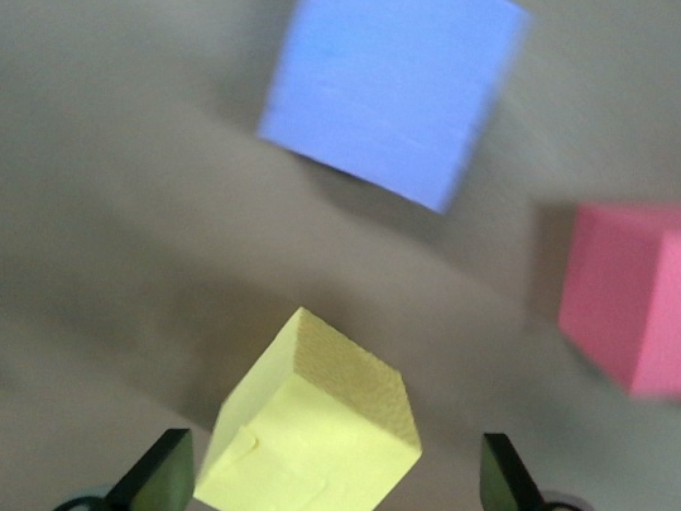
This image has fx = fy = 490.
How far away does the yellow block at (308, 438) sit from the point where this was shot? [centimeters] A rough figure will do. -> ~17 cm
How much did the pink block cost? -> I can't tell the pink block's price from a photo.
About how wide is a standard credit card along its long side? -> About 8.5 cm
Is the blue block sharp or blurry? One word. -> Blurry
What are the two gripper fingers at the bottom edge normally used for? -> Grasping and holding objects
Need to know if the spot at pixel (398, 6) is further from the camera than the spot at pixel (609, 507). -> no
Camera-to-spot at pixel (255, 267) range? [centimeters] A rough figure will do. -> ~21 cm
